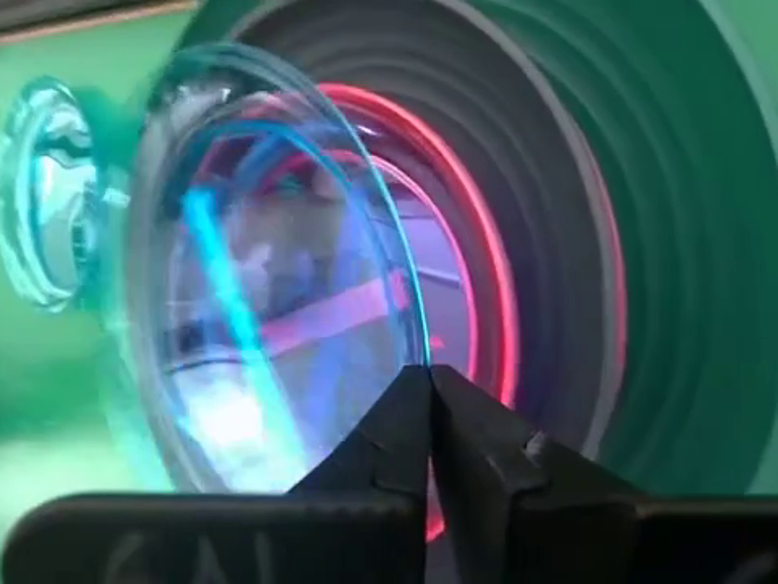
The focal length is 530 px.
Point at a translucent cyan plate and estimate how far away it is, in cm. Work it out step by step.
Location: (49, 176)
Edge pixels: (48, 78), (48, 309)
Span in the image = 309 − 78 = 231 px
Actual span ≈ 16.1 cm
Distance from the camera = focal length × actual span / span in the image = 530 × 16.1 / 231 = 36.9 cm
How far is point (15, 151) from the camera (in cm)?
39.1
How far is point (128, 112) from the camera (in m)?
0.30
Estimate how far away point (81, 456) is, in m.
0.37
